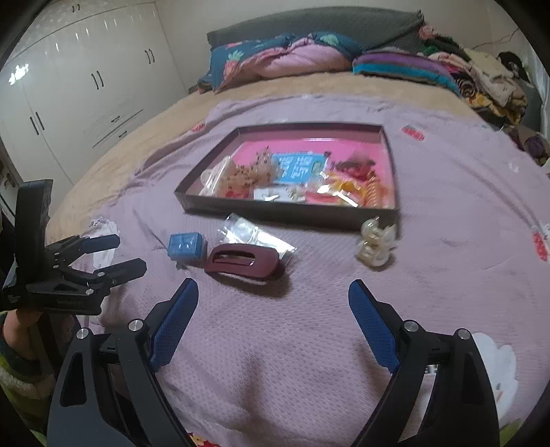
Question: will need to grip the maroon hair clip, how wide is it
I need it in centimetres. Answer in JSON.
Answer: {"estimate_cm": 3.2}

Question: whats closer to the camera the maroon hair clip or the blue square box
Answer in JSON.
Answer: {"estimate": "maroon hair clip"}

